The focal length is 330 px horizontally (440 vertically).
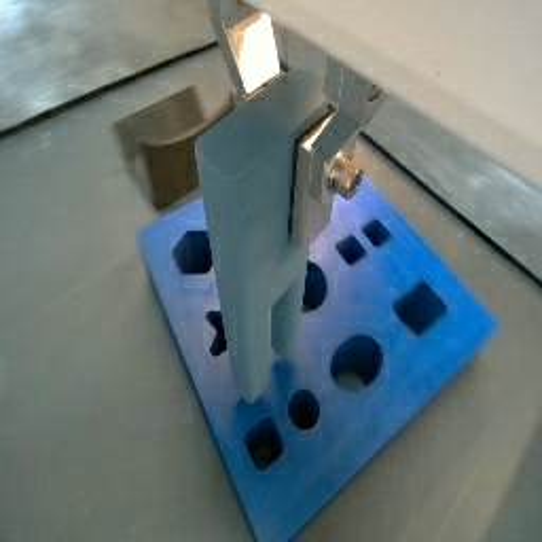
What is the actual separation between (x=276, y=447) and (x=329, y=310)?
0.298 feet

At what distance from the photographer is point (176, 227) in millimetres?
312

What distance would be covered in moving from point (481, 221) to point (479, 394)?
16.5 cm

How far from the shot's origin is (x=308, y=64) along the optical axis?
0.53 meters

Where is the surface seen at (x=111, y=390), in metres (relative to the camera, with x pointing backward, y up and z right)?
(-0.288, -0.077, -0.134)

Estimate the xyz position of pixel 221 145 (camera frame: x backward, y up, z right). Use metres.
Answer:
(-0.117, 0.034, -0.015)

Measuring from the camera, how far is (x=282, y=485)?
21.0cm

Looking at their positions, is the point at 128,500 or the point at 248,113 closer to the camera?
the point at 248,113

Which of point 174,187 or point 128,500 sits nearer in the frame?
point 128,500

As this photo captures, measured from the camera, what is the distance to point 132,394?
286mm

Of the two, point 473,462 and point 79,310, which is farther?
point 79,310

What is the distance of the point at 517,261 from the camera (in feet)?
1.19

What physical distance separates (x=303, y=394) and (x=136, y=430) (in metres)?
0.14

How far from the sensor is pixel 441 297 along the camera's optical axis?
280 millimetres

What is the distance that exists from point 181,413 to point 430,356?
0.20 meters

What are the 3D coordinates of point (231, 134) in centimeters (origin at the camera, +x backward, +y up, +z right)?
(-12.0, 3.8, -1.2)

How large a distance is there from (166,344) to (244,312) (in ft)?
0.56

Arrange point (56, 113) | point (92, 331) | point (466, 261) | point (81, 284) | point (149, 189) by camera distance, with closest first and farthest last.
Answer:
1. point (92, 331)
2. point (81, 284)
3. point (466, 261)
4. point (149, 189)
5. point (56, 113)

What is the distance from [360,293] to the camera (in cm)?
28.1

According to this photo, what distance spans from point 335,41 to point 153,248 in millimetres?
251

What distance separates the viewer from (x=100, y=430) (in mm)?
271

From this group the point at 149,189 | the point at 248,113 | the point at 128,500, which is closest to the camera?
the point at 248,113

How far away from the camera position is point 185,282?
0.925ft
